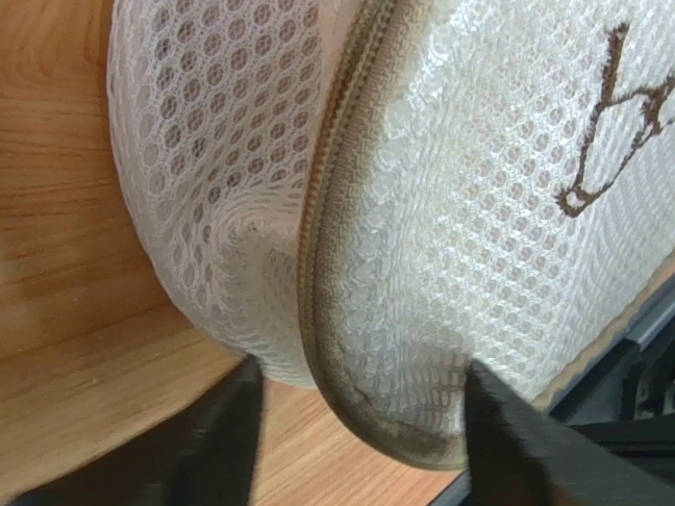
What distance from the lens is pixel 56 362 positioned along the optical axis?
0.431 feet

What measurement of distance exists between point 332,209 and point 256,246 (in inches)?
1.21

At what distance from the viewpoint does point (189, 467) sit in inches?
3.39

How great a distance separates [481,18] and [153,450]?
0.076 metres

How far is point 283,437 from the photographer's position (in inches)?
7.21

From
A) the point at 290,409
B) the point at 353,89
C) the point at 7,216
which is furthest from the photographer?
the point at 290,409

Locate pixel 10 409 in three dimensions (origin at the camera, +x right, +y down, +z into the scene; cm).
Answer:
(-6.0, 2.9, 12.6)

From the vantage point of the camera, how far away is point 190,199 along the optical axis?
0.132 meters

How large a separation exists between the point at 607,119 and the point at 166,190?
0.086 m

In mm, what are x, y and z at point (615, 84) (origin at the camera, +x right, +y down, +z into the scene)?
(52, -31, 125)

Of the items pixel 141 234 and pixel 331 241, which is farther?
pixel 141 234

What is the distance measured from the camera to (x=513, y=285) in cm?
13.5

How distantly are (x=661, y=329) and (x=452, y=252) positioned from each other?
1.238 feet

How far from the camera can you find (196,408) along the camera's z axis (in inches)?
4.42

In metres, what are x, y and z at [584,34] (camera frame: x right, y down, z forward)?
(0.041, -0.036, 0.113)

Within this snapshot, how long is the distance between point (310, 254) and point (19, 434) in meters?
0.070

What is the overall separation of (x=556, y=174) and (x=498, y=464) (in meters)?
0.057

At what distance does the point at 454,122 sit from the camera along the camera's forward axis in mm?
105

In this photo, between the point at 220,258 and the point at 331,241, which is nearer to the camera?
the point at 331,241

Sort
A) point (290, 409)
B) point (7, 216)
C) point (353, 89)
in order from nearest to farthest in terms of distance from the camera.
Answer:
point (353, 89) → point (7, 216) → point (290, 409)

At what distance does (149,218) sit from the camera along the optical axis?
0.133 metres

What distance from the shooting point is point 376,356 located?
11.7cm
